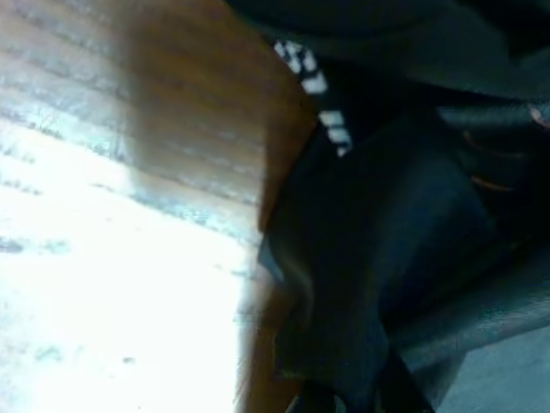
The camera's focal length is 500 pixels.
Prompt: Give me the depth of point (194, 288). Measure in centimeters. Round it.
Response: Somewhere near 14 centimeters.

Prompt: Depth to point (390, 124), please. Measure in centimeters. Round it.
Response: Roughly 12 centimeters from the viewpoint.

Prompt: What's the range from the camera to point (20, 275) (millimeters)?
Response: Point (20, 275) sits about 133 millimeters away.

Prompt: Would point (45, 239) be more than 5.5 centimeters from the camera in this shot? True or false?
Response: True

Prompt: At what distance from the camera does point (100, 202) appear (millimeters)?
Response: Roughly 130 millimeters from the viewpoint.

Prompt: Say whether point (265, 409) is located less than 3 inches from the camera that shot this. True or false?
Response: False

